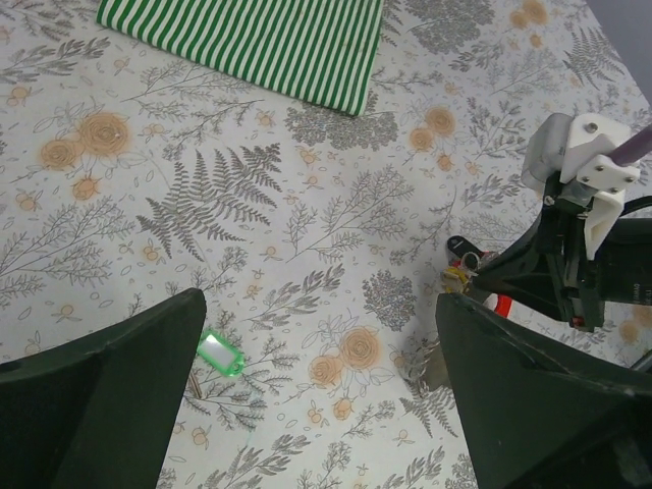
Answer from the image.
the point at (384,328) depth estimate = 15.6 in
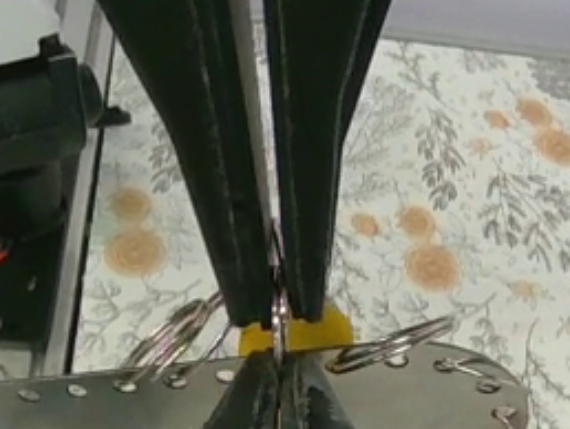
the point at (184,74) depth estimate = 4.5 in
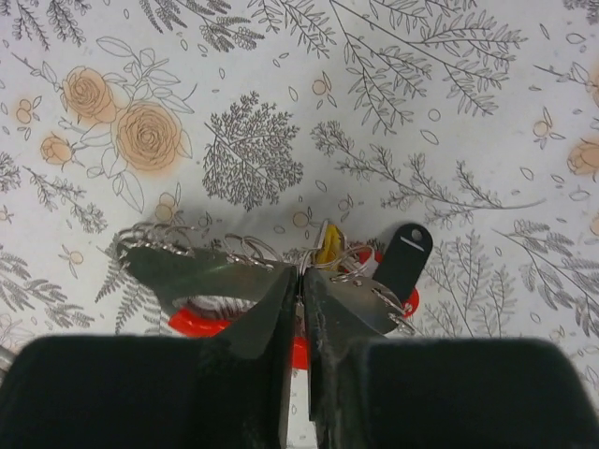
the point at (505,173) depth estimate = 7.7 in
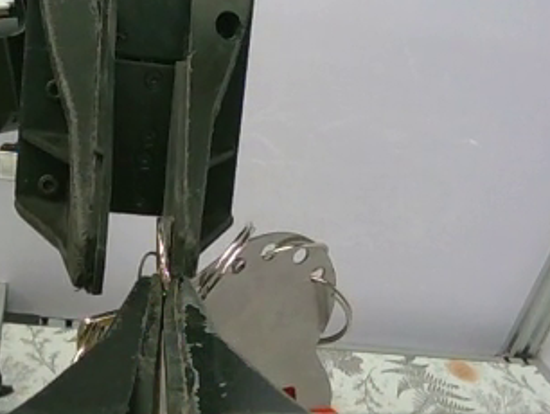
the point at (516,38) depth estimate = 33.4 in
